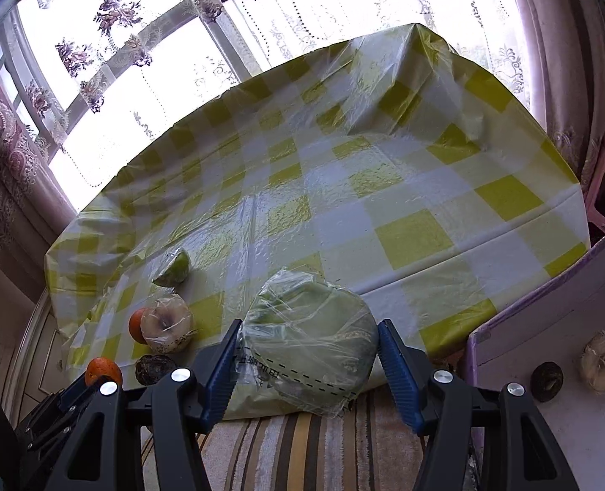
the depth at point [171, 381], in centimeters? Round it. 7
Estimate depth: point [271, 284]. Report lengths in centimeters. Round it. 12
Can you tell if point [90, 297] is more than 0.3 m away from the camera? yes
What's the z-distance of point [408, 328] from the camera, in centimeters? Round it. 16
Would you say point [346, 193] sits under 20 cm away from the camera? no
